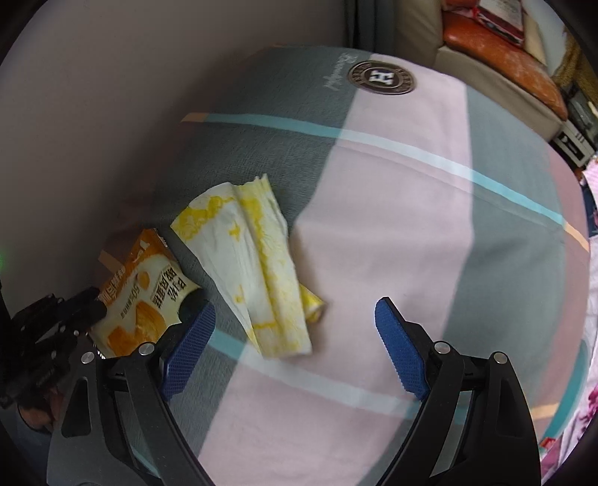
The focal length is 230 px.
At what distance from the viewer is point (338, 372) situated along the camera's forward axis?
5.45 inches

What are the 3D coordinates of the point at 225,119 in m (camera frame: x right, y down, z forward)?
(-0.079, -0.138, 0.225)

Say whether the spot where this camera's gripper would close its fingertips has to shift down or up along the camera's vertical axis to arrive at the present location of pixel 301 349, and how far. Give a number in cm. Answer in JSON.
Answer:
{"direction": "down", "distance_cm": 3.4}

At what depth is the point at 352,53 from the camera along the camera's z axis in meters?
0.234

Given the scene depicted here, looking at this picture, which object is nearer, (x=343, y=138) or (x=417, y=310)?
(x=417, y=310)

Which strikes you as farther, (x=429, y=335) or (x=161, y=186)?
(x=161, y=186)

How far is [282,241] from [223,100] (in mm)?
212

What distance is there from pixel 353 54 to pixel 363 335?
336 mm

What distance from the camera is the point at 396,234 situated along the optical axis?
15.9 centimetres

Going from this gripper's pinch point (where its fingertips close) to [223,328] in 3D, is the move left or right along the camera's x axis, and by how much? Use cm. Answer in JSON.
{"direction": "left", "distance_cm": 5.6}

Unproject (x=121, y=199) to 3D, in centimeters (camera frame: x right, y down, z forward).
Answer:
(-24.9, -6.0, 25.6)

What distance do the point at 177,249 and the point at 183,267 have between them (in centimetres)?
1.9

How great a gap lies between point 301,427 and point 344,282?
116mm

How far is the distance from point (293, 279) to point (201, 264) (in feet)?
0.238

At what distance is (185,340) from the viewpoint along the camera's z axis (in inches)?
3.09

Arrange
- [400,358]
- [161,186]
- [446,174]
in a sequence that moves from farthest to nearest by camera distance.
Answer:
[161,186]
[446,174]
[400,358]

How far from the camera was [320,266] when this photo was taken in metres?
0.162

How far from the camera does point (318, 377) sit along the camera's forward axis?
13.9cm

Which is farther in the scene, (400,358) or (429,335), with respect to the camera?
(429,335)

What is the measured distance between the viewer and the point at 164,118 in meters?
0.269

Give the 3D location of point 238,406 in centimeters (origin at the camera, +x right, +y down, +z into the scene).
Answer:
(-4.4, 12.7, 14.0)

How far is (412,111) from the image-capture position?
191 millimetres

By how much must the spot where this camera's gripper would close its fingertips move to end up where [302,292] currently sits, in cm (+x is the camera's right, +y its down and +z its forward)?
(0.4, -0.2, 2.2)

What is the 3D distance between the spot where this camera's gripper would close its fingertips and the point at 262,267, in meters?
0.038

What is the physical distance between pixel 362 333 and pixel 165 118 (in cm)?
36.9

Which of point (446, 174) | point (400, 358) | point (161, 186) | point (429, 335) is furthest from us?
point (161, 186)

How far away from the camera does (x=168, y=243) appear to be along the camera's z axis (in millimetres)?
189
